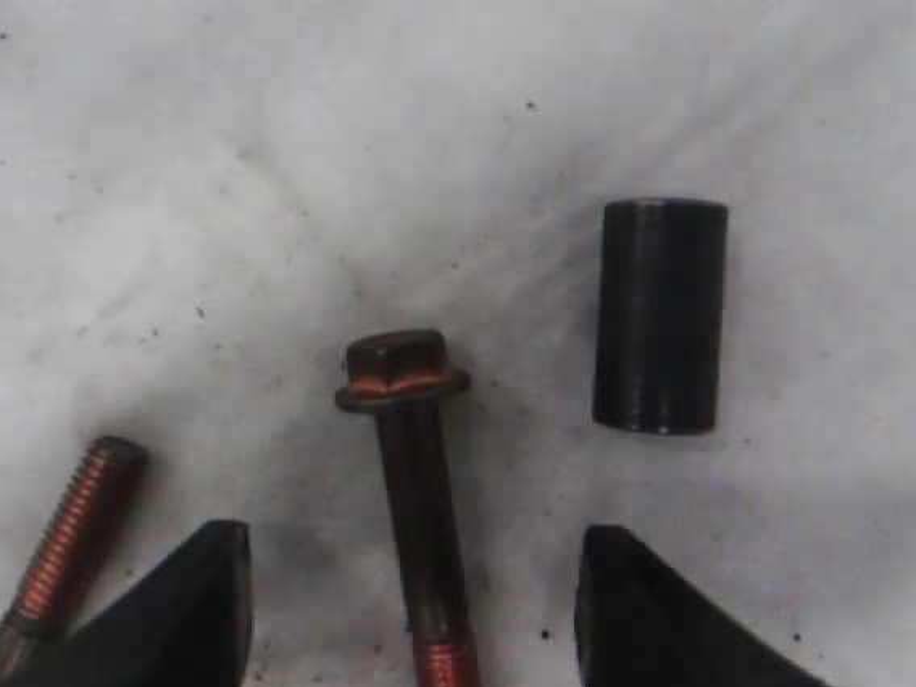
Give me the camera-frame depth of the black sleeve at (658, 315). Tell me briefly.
It's about 4.5 in away.
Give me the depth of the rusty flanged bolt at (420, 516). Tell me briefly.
It's about 4.7 in away.
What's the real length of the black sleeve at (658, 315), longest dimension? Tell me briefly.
Best guess, 1.3 in.
